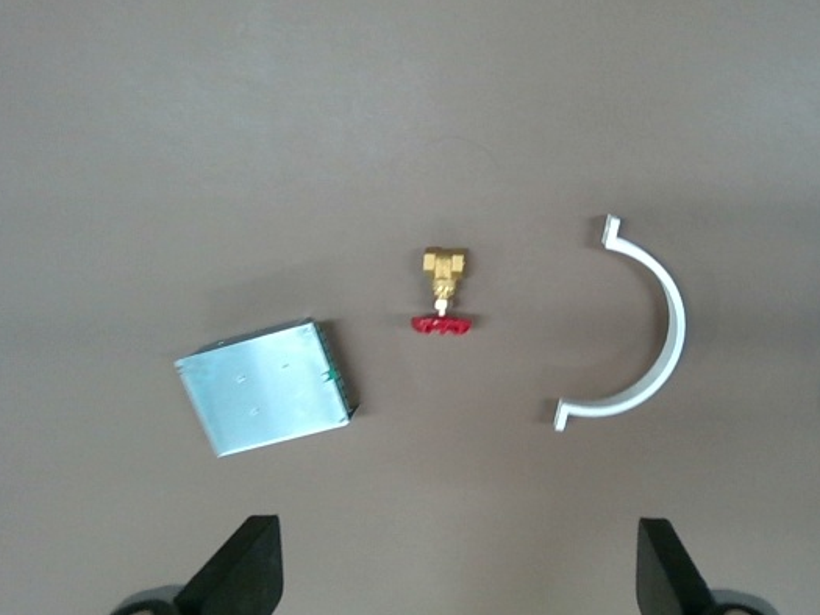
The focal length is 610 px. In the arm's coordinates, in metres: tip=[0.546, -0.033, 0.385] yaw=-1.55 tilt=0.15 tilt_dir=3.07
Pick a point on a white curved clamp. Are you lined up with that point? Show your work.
White curved clamp: pixel (636, 394)
Spot straight below the gripper: (490, 288)
Error right in the picture ≈ 0.131 m
Error up in the picture ≈ -0.097 m
Picture right, in the arm's axes = (cos(yaw), sin(yaw)) = (cos(-1.55), sin(-1.55)) = (0.021, -1.000)
Picture up, in the arm's axes = (-sin(yaw), cos(yaw)) = (1.000, 0.021)
Move = error right × picture right + error up × picture up = 0.131 × (0.021, -1.000) + (-0.097) × (1.000, 0.021) = (-0.094, -0.133) m
Goal = tip + move = (0.546, -0.033) + (-0.094, -0.133) = (0.452, -0.166) m
Distance to move = √((-0.094)² + (-0.133)²) = 0.163 m
Lined up (within 0.02 m)? 0.163 ≥ 0.02, so no
